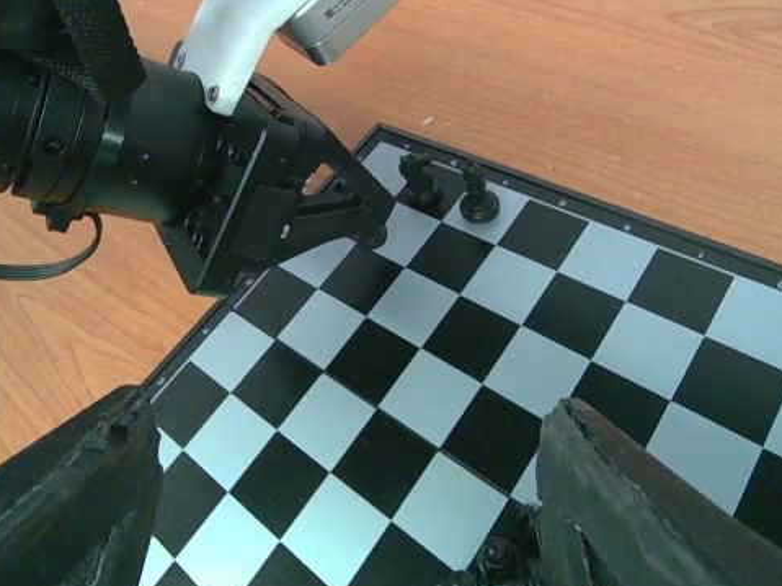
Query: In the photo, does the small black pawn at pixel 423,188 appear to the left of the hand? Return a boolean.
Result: false
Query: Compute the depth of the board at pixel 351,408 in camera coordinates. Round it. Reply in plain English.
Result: Roughly 27 cm from the viewpoint.
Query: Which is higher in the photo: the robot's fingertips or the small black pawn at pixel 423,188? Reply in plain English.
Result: The small black pawn at pixel 423,188 is higher in the photo.
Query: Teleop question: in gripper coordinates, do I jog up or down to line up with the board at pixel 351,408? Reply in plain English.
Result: Shift down.
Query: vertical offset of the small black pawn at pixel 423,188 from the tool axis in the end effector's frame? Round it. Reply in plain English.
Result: The gripper should go 7 cm down.
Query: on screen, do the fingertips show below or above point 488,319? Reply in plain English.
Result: The fingertips appear below point 488,319 in the photo.
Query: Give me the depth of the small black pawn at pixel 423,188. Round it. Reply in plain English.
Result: Roughly 33 cm from the viewpoint.
